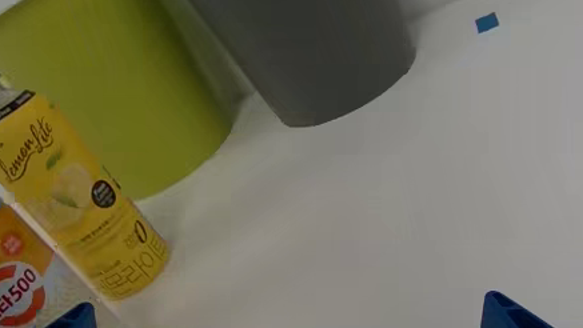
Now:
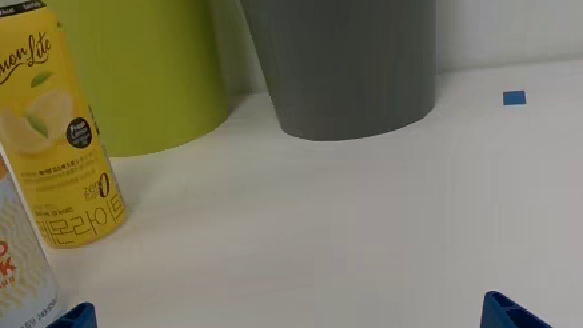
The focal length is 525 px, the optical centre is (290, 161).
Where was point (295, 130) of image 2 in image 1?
[294, 120]
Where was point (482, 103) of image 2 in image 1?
[458, 38]
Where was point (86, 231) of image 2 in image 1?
[138, 276]
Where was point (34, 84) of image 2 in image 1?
[49, 166]
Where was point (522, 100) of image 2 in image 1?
[494, 23]
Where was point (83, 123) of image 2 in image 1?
[103, 184]
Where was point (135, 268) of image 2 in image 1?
[191, 296]
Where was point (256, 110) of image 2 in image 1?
[256, 111]
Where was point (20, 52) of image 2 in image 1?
[28, 143]
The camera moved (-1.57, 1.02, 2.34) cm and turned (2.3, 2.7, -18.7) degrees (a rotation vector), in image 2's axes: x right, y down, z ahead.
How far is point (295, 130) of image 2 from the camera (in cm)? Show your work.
Same point in image 1: (294, 120)
Lens distortion: small
Without the rotation = (294, 120) rotated by (-2.3, -2.7, 18.7) degrees = (279, 140)
Parallax in x = 279 - 295 = -16 px
Pixels from centre = 279 - 290 = -11 px
Depth = (focal length * move right - pixels from centre * move ahead) / parallax = (525 * (-1.57) - (-11) * 2.34) / (-16) = (-824.25 - (-25.74)) / (-16) = -798.51 / (-16) = 49.9 cm
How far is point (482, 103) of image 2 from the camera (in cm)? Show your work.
Same point in image 1: (458, 38)
Lens distortion: small
Without the rotation = (458, 38) rotated by (-2.3, -2.7, 18.7) degrees = (457, 116)
Parallax in x = 457 - 482 = -25 px
Pixels from centre = 457 - 290 = 167 px
Depth = (focal length * move right - pixels from centre * move ahead) / parallax = (525 * (-1.57) - 167 * 2.34) / (-25) = (-824.25 - 390.78) / (-25) = -1215.03 / (-25) = 48.6 cm
